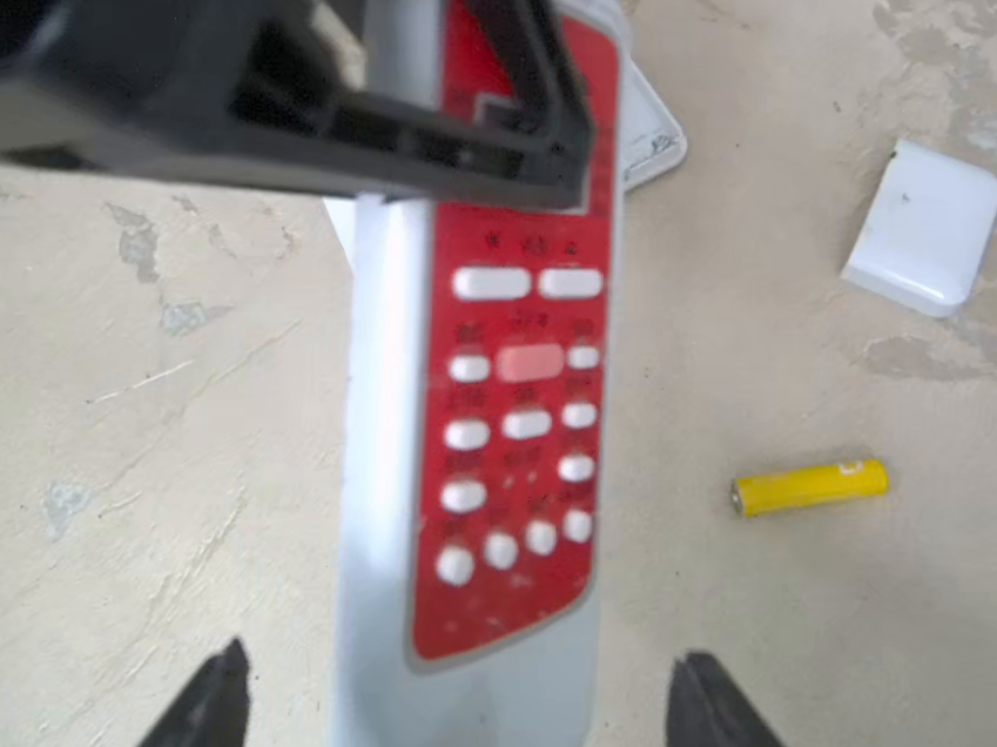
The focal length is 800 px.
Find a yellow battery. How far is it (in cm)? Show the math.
Location: (835, 482)
Edges: (733, 499), (888, 474)
Span in the image = sqrt((888 - 733)^2 + (499 - 474)^2) = 157 px
Physical span: about 4.5 cm
Depth = focal length * physical span / span in the image = 800 * 4.5 / 157 = 22.9 cm
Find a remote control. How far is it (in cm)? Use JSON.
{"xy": [483, 290], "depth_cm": 12.4}
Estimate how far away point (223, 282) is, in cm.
29.6
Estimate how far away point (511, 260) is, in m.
0.13
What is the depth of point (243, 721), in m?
0.10
